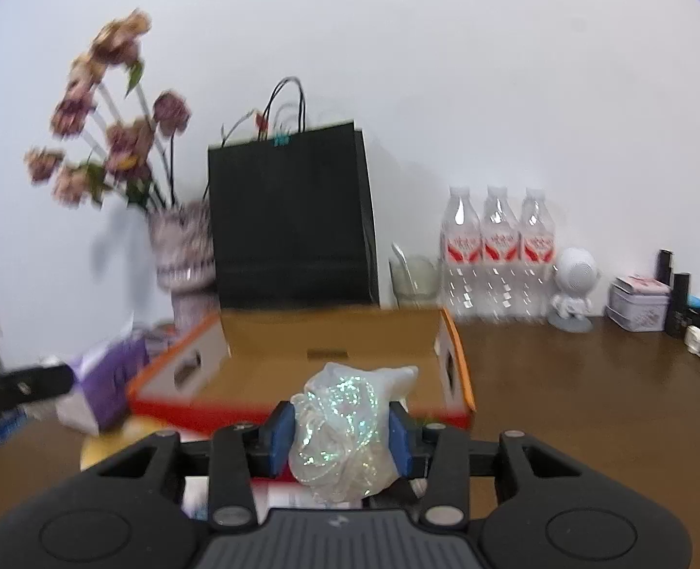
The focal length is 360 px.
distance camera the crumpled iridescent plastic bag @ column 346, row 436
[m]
0.122

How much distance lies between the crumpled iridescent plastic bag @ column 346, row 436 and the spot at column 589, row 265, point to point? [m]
0.537

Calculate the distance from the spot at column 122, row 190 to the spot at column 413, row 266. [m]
0.527

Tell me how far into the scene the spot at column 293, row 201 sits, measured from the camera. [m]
0.515

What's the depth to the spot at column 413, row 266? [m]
0.599

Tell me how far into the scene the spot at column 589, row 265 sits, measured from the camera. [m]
0.486

